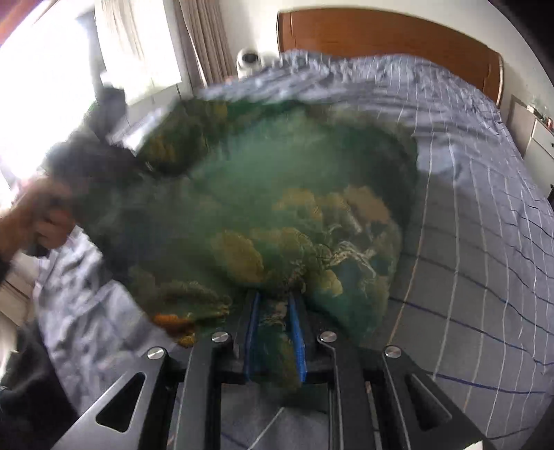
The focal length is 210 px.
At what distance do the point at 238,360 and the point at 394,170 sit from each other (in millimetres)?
184

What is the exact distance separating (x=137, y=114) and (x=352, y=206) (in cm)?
203.9

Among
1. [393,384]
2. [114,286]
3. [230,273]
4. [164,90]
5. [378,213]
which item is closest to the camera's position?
[393,384]

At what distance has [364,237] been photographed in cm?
12.3

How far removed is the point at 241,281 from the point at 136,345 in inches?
5.22

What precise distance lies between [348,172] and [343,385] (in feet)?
0.43

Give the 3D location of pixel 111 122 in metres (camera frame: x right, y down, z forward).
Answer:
(-0.175, -0.128, 0.153)

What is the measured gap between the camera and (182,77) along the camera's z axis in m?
1.48

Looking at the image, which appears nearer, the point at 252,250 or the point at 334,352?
the point at 334,352

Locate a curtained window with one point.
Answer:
[69, 69]

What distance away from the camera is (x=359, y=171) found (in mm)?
143

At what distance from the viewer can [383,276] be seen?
121mm

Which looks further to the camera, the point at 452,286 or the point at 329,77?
the point at 329,77

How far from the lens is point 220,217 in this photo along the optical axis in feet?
0.38

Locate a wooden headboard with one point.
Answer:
(381, 38)

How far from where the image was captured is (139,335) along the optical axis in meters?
0.15

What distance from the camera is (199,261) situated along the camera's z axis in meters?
0.11

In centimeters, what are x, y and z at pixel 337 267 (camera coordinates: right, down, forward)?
(3.5, 1.5, 11.0)

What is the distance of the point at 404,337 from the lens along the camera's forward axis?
132 mm
